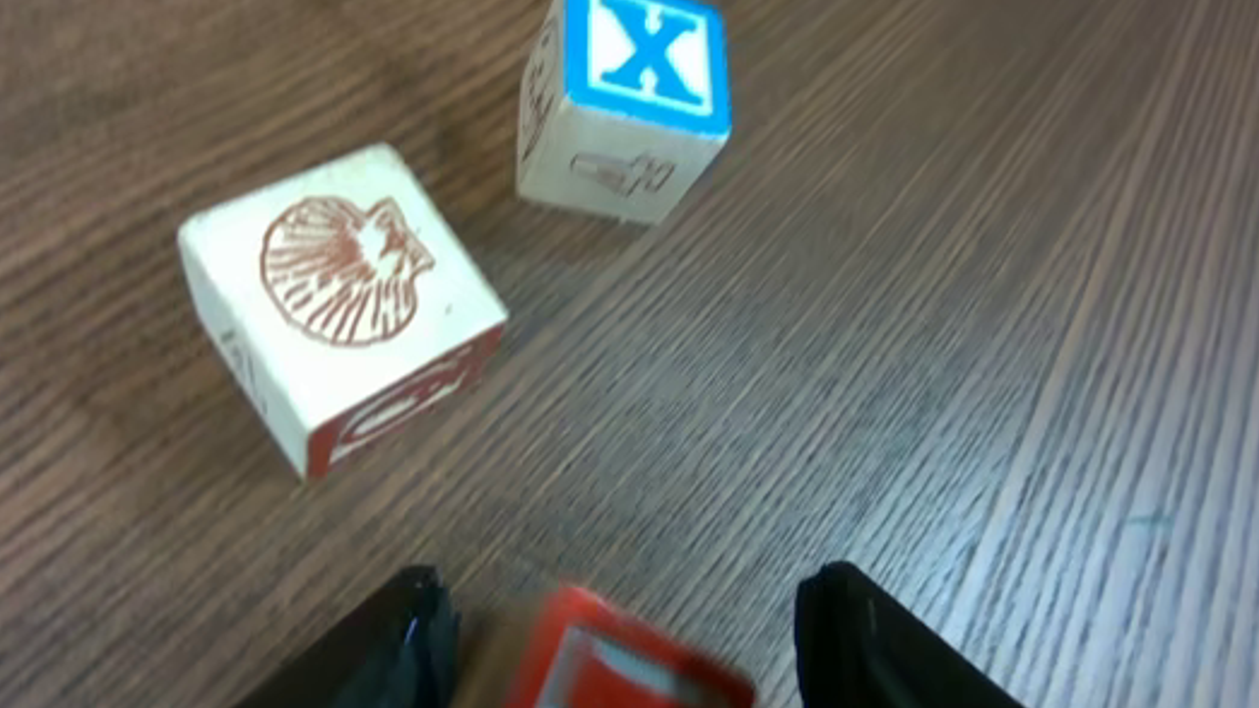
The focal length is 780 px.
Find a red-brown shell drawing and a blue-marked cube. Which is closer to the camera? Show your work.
Red-brown shell drawing: pixel (343, 256), depth ~ 9.8 cm
Blue-marked cube: pixel (622, 97), depth ~ 12.6 cm
Comparison: 9.8 < 12.6
Closer to the camera: red-brown shell drawing
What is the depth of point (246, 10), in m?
0.14
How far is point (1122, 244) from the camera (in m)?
0.22
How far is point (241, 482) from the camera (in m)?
0.11
